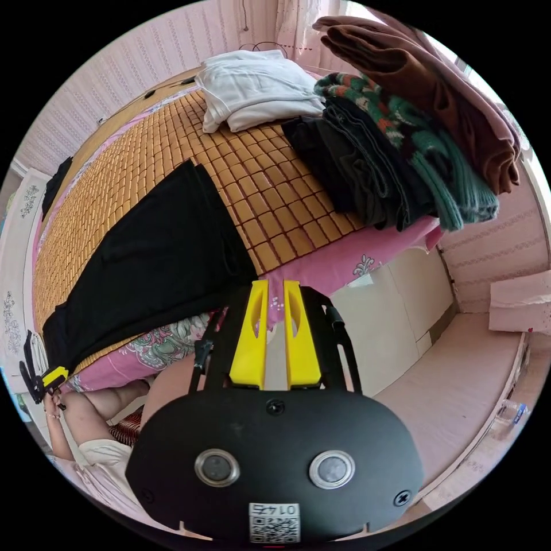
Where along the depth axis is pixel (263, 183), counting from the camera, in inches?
10.9 inches
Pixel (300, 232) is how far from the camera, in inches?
10.4 inches
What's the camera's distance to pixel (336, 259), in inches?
10.4 inches
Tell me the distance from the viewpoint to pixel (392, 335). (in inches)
35.7 inches
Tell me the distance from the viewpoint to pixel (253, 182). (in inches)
11.0 inches
